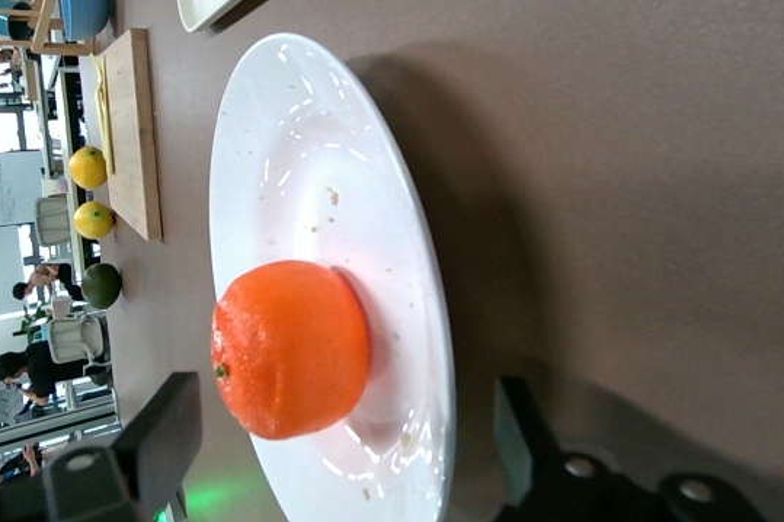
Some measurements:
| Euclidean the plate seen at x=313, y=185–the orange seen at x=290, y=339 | 3.3 inches |
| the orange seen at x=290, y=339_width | 2.6 inches |
